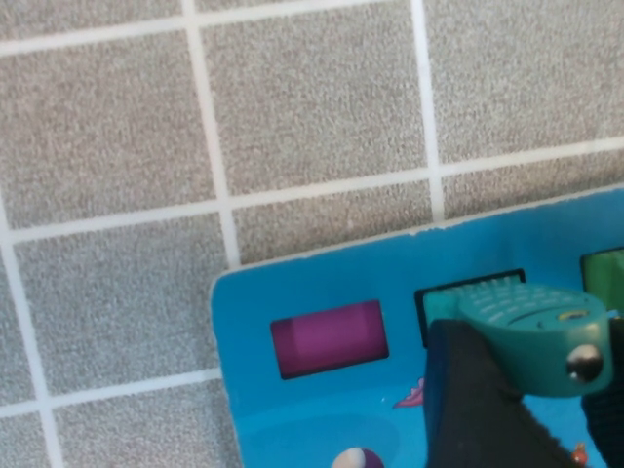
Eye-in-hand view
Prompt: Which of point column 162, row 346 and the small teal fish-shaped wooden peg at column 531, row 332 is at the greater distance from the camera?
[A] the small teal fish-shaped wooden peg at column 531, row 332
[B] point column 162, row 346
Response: [B] point column 162, row 346

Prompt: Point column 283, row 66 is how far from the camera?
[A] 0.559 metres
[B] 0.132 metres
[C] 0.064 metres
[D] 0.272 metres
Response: [B] 0.132 metres

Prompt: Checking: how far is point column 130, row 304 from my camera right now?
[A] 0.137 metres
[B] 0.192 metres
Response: [A] 0.137 metres

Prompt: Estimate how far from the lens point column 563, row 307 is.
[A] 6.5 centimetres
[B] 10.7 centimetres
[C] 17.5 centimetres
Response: [B] 10.7 centimetres

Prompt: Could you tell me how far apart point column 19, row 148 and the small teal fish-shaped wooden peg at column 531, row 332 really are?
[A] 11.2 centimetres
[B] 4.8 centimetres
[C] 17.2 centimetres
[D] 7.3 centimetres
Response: [A] 11.2 centimetres

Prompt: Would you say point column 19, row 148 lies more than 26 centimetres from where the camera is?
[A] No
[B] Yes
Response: [A] No

